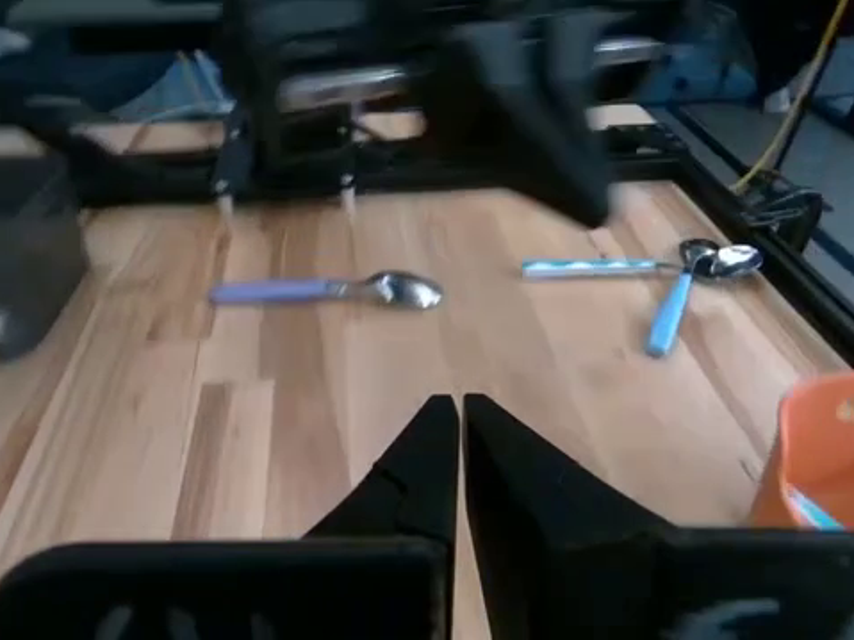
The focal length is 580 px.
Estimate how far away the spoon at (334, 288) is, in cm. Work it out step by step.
Real size ≈ 16.2 cm
Opposite edges: (218, 285), (441, 291)
Apparent size = √((441 − 218)² + (291 − 285)²) = 223 px
Distance = focal length × real size ÷ apparent size = 580 × 16.2 ÷ 223 = 42.1 cm
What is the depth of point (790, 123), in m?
2.186
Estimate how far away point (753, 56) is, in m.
2.746
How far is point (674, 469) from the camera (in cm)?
30.8
